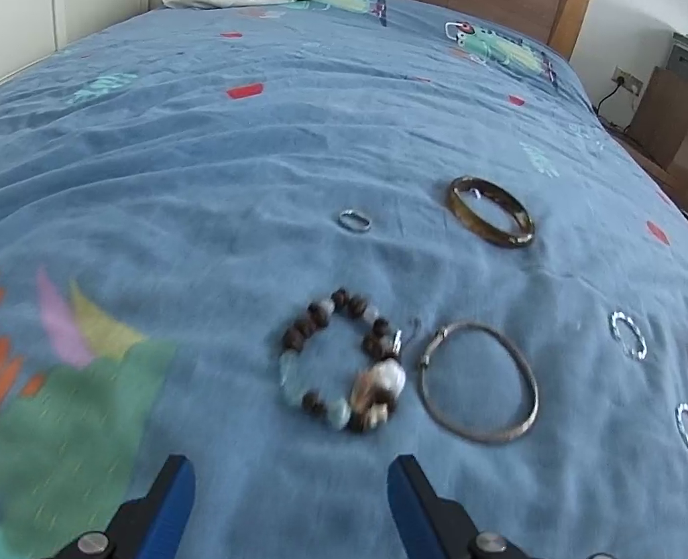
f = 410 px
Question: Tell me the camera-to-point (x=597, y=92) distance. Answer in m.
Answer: 1.523m.

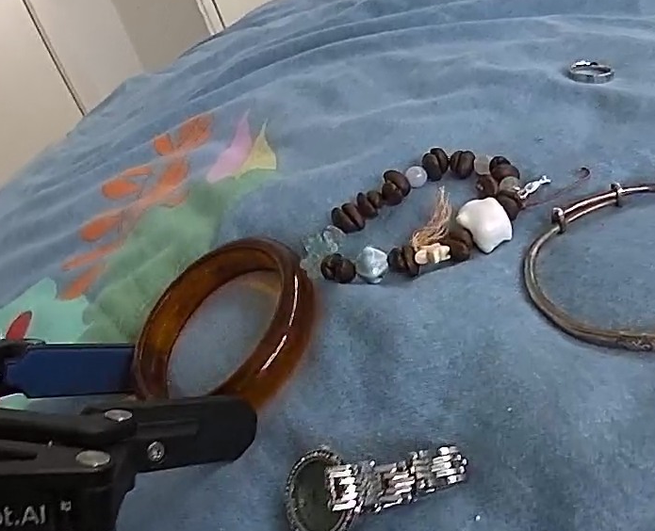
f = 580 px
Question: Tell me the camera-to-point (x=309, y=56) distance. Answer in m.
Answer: 0.369m.

